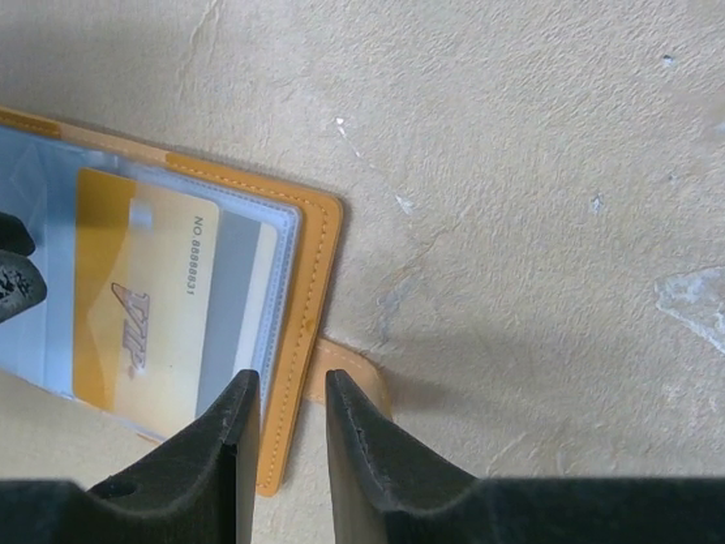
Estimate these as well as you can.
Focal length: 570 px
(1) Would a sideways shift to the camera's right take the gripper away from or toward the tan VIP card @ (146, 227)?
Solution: away from
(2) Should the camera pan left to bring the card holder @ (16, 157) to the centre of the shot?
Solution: yes
